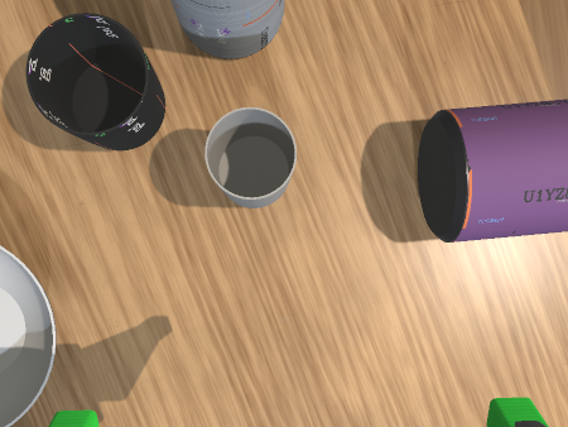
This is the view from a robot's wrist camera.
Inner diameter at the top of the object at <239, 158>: 4.4 centimetres
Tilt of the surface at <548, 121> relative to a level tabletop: 34°
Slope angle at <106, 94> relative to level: 0°
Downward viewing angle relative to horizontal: 86°
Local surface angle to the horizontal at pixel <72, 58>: 87°
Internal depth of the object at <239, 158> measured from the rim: 6.6 centimetres
